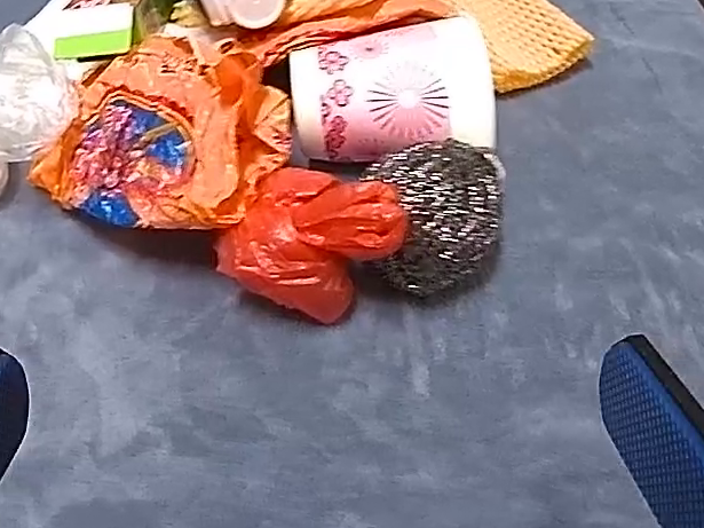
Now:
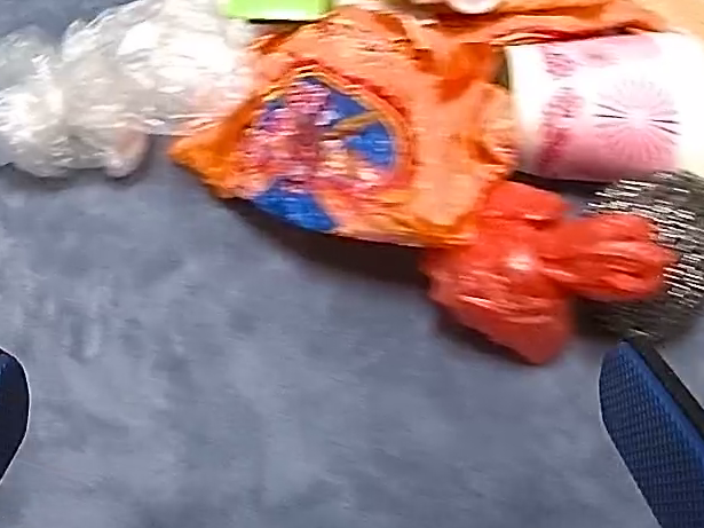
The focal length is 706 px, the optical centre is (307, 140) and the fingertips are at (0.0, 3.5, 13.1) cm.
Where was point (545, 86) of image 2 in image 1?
[320, 82]
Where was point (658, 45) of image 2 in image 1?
[436, 31]
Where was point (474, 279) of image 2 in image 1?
[245, 251]
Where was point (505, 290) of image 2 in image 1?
[270, 257]
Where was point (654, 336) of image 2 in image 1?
[430, 289]
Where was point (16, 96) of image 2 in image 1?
out of view
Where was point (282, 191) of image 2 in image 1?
[100, 197]
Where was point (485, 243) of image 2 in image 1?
[255, 220]
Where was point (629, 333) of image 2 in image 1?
[410, 290]
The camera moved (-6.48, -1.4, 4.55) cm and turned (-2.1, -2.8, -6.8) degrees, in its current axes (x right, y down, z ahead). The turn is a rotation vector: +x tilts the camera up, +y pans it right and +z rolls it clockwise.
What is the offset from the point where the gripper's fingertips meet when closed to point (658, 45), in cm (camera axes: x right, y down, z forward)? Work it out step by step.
Same point in image 1: (436, 31)
Lens distortion: too large to triangulate
Estimated depth ~ 25.7 cm
Right of the camera ~ 14.1 cm
Down from the camera ~ -3.8 cm
Offset = (right, down, depth) - fingertips = (14.1, -3.8, 25.7) - (0.0, 3.5, 13.1) = (14.1, -7.3, 12.6) cm
Between the fingers? no
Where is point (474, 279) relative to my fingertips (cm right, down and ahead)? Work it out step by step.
Same point in image 1: (245, 251)
Lens distortion: small
With the camera's turn undone = (245, 251) rotated by (2.1, 2.8, 6.8) degrees = (269, 218)
Disparity in x = 269 - 474 = -205 px
Pixels from centre = 269 - 307 = -38 px
Depth = (focal length * move right - pixels from centre * move ahead) / disparity = (706 * (-6.48) - (-38) * 4.55) / (-205) = (-4574.88 - (-172.9)) / (-205) = -4401.98 / (-205) = 21.5 cm
Right of the camera ~ 5.2 cm
Down from the camera ~ 4.4 cm
Offset = (right, down, depth) - fingertips = (5.2, 4.4, 21.5) - (0.0, 3.5, 13.1) = (5.2, 0.9, 8.4) cm
Between the fingers? no
